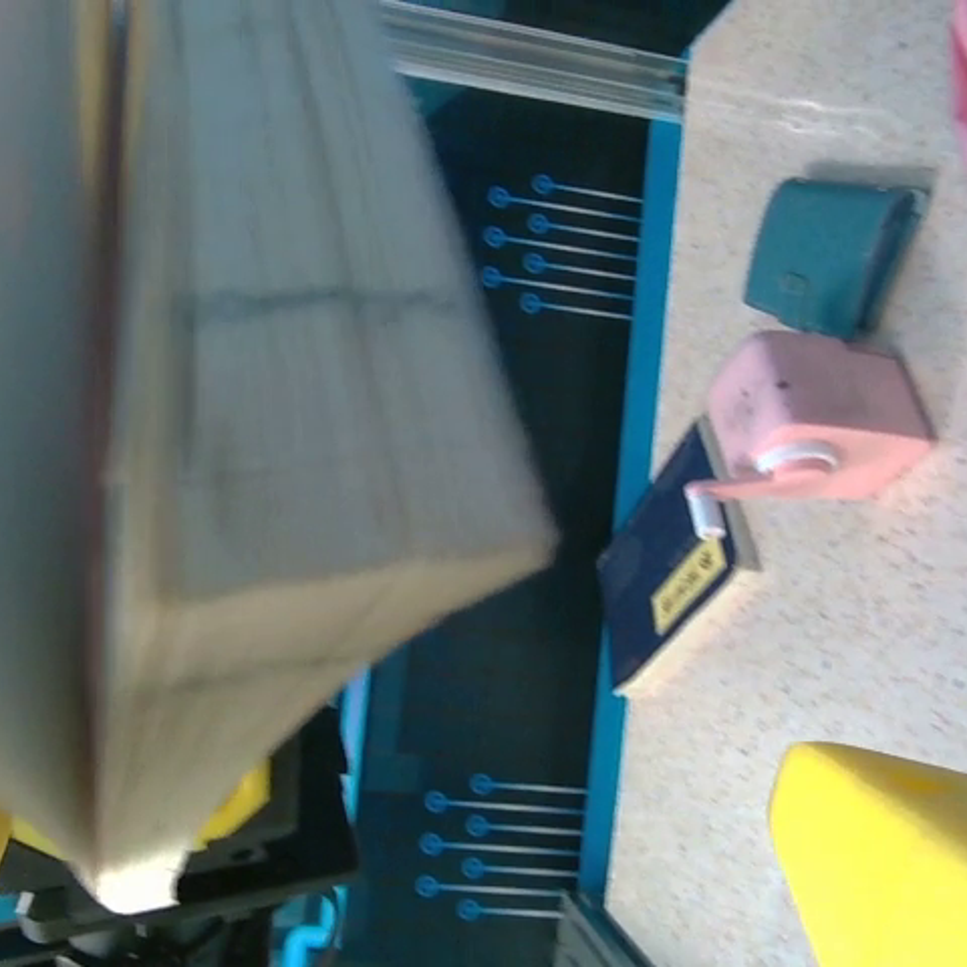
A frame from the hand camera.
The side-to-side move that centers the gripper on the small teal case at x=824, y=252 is 24.0 cm to the right.
